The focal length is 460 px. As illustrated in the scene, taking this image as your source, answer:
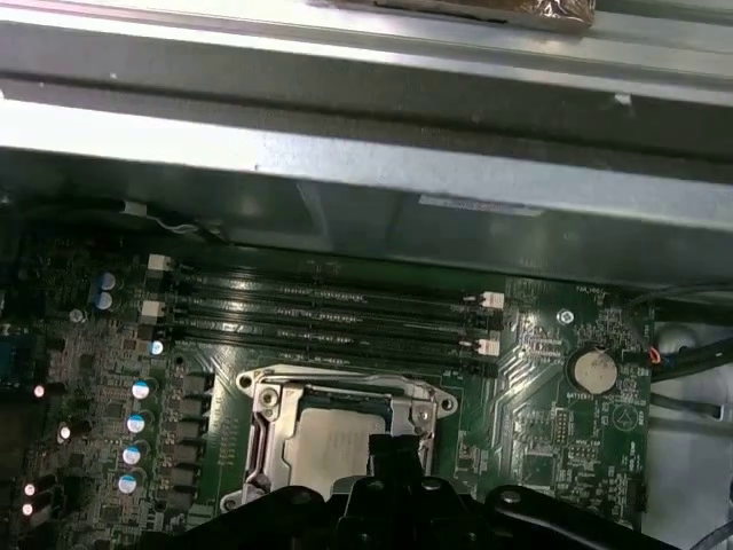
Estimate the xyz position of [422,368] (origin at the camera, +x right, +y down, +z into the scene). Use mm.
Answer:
(27, 41, 211)

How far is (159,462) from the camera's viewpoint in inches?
8.12

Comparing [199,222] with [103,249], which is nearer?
[199,222]

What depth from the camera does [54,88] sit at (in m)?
0.07

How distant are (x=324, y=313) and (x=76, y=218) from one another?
0.369 ft

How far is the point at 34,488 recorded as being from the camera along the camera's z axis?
194 millimetres

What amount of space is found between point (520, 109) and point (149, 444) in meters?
0.21

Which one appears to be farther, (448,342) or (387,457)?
(448,342)

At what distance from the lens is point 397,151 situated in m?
0.07

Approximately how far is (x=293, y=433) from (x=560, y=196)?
168 mm

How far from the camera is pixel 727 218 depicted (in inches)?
2.67

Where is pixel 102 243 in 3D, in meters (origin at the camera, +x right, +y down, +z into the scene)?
(-0.124, -0.017, 0.214)

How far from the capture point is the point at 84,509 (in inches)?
8.03

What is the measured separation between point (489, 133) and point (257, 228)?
13.3 cm

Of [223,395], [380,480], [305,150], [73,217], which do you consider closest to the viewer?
[305,150]

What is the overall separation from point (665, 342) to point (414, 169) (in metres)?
0.23

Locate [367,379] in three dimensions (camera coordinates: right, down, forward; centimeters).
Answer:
(0.1, 4.5, 20.7)

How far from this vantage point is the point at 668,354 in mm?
226

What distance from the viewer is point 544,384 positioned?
21.3 cm

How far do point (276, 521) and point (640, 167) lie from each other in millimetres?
101

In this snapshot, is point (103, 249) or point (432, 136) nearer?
point (432, 136)

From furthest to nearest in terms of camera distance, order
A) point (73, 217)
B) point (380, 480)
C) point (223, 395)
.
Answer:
point (223, 395) > point (73, 217) > point (380, 480)

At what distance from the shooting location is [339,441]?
201 mm
